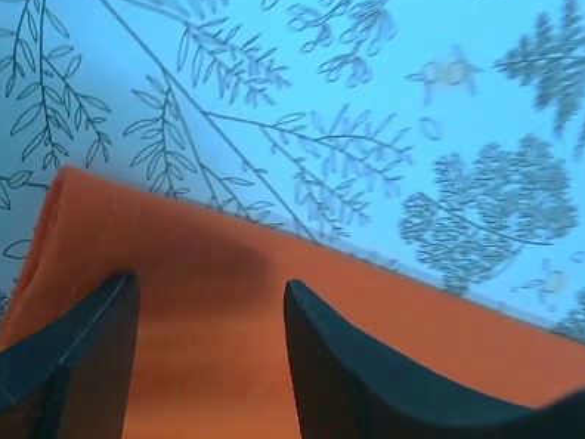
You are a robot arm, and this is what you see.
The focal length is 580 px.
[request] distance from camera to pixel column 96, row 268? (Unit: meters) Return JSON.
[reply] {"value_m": 0.143}
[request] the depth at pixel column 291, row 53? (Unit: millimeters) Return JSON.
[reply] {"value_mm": 153}
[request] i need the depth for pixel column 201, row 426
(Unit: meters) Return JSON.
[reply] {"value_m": 0.171}
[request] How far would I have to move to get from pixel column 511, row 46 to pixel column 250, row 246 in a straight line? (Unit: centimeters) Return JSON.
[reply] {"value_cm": 10.0}
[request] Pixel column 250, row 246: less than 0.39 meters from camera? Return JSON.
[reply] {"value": true}
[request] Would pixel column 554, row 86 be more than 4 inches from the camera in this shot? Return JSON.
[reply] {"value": true}
